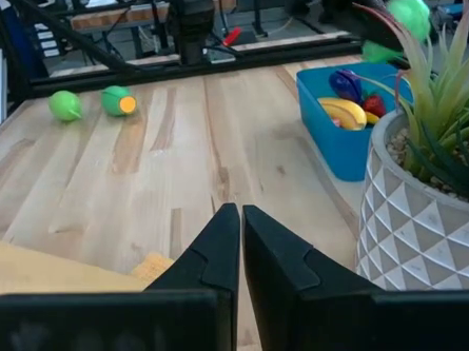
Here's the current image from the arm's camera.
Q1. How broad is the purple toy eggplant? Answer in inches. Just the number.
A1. 1.5

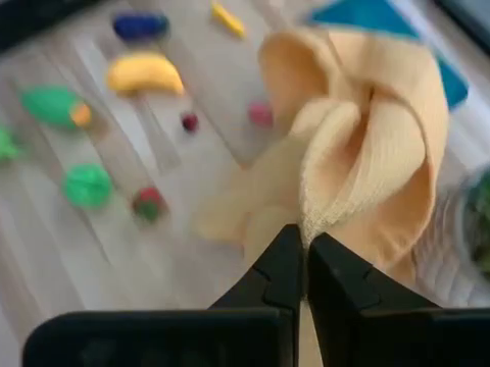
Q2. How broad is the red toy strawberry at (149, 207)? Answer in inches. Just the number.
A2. 1.4

